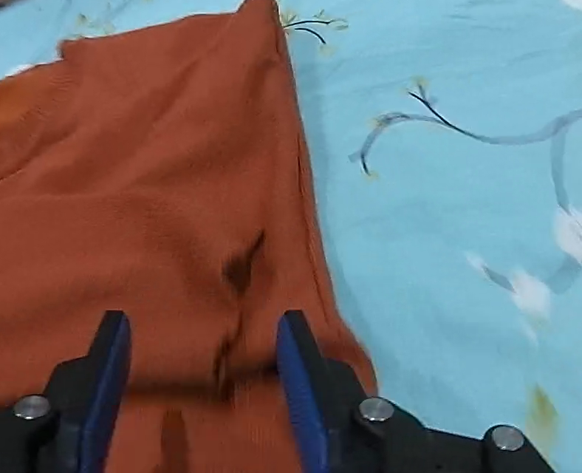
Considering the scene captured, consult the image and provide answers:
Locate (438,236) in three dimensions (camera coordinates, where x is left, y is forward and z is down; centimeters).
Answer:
(-6.2, 18.5, 0.1)

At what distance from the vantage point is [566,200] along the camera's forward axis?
0.175 metres

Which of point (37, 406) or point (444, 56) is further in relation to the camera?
point (444, 56)

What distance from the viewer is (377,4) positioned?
0.258 metres

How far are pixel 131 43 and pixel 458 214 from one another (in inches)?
9.11

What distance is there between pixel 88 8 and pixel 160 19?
90 mm

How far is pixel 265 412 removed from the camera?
0.152m

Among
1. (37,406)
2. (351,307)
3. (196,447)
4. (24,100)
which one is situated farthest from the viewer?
(24,100)

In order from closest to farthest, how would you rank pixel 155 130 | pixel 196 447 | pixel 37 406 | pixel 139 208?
pixel 37 406
pixel 196 447
pixel 139 208
pixel 155 130

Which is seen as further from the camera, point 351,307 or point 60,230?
point 60,230

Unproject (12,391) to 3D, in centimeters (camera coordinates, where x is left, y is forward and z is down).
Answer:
(12.4, 17.2, 7.5)

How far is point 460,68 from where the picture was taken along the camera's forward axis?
224 mm

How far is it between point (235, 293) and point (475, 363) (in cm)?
9.7

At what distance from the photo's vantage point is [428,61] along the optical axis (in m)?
0.231

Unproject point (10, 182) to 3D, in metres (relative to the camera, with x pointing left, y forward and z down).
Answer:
(0.186, 0.262, -0.035)

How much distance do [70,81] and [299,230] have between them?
0.210 metres

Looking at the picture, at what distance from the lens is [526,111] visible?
0.202 metres

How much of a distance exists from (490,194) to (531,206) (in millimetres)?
20

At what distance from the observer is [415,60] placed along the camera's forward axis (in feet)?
0.765

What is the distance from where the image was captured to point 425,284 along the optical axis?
0.176m

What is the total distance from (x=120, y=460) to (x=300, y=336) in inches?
3.89

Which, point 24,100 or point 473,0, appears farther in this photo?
point 24,100

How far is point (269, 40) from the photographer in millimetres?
236
